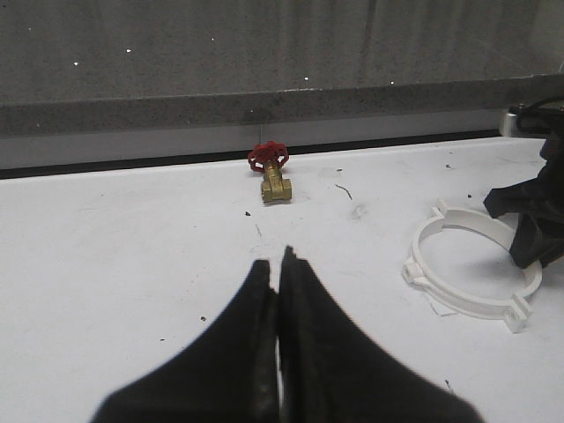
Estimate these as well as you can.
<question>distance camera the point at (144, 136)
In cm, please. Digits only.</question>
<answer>54.0</answer>
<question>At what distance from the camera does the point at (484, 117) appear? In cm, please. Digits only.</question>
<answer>62.9</answer>
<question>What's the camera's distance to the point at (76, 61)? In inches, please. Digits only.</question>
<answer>22.7</answer>
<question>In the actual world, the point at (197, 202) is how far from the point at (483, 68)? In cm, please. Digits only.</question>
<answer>42.8</answer>
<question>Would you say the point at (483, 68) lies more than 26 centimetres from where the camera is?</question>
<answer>yep</answer>
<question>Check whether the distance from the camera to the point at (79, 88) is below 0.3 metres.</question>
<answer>nope</answer>
